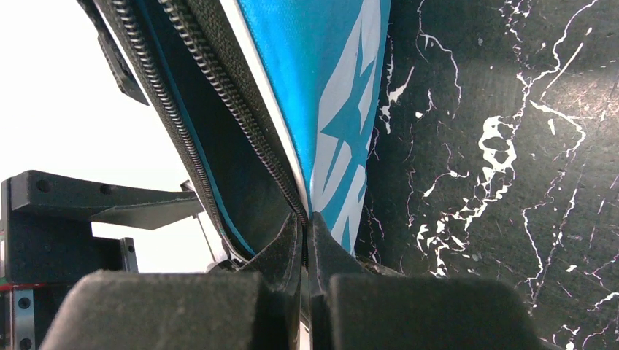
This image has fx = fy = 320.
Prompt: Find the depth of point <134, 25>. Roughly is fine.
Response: approximately 3 in

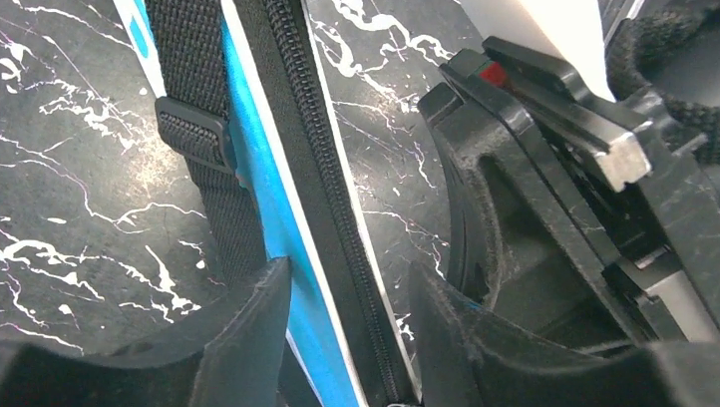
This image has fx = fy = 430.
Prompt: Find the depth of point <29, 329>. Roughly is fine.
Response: approximately 11 in

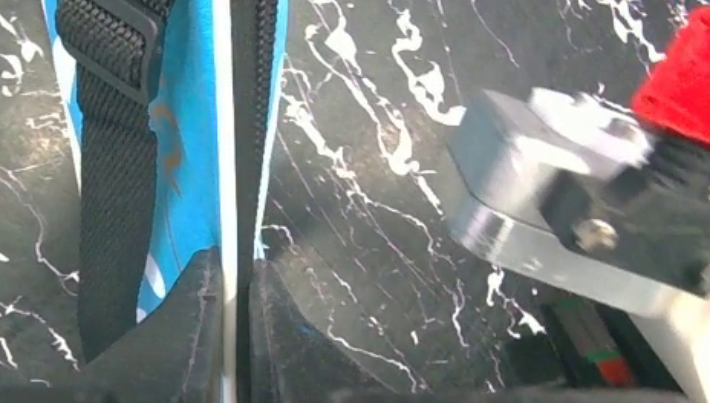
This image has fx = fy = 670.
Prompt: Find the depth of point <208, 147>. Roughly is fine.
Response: approximately 5 in

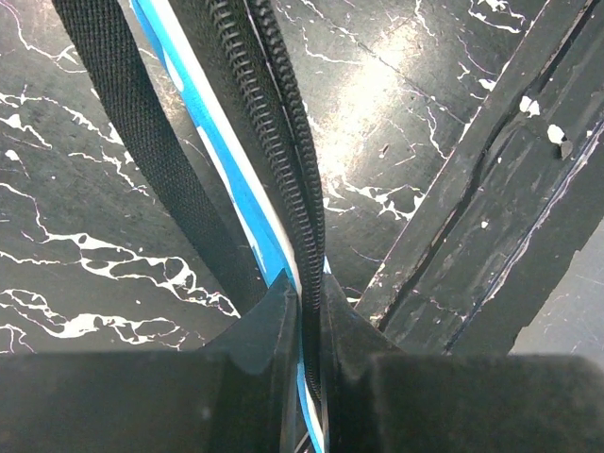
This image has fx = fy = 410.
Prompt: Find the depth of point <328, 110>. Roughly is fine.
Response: approximately 11 in

